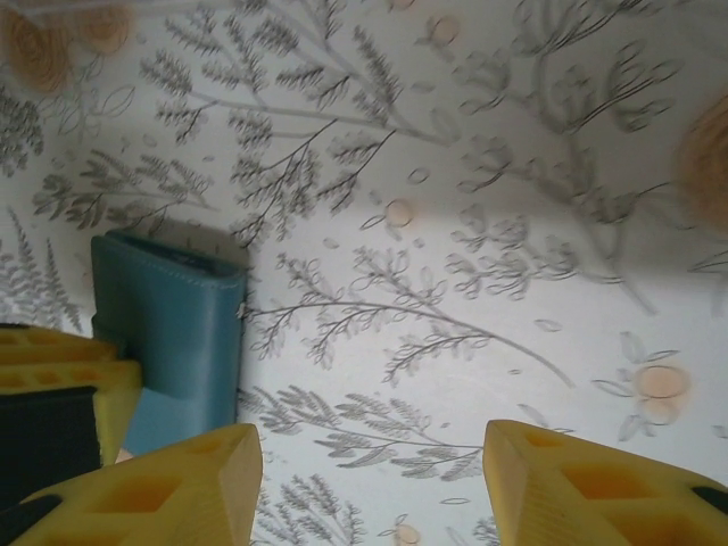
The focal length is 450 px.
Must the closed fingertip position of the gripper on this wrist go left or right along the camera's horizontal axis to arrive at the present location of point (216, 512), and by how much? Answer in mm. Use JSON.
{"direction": "left", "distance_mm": 25}

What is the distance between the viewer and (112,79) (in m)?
0.175

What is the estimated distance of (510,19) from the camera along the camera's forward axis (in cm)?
12.0

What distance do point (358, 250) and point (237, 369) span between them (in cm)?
7.6

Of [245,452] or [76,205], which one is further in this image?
[76,205]

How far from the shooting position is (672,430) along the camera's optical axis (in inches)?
5.24

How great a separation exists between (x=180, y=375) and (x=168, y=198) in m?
0.072

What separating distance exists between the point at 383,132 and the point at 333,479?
14.3cm

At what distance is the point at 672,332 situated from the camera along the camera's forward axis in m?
0.126

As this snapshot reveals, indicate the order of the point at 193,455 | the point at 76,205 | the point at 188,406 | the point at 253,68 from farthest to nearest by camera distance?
1. the point at 76,205
2. the point at 188,406
3. the point at 253,68
4. the point at 193,455

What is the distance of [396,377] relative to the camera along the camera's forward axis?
16.4 cm

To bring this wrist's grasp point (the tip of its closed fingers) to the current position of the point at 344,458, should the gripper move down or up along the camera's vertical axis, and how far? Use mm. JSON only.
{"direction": "down", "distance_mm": 42}

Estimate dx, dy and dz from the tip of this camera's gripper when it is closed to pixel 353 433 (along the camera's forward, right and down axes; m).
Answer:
(0.085, -0.007, 0.029)

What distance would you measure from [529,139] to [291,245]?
8.8 centimetres

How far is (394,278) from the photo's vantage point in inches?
6.04

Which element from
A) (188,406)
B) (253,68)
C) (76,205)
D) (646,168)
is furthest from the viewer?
(76,205)

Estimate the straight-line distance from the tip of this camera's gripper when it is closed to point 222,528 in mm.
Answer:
34

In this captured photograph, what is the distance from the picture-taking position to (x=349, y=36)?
5.39 inches

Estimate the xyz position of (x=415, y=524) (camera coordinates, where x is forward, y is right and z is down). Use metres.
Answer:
(0.179, 0.020, 0.103)

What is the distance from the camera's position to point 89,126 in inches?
7.32

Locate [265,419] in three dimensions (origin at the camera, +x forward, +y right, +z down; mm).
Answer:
(194, -45, 64)

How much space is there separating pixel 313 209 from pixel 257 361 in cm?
7.1

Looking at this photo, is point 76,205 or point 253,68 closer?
point 253,68

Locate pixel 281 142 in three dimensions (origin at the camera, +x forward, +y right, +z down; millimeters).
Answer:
(155, -30, -45)

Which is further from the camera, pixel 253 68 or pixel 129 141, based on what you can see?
pixel 129 141

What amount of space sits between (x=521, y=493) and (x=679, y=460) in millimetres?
96

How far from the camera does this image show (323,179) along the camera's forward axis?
0.153 metres
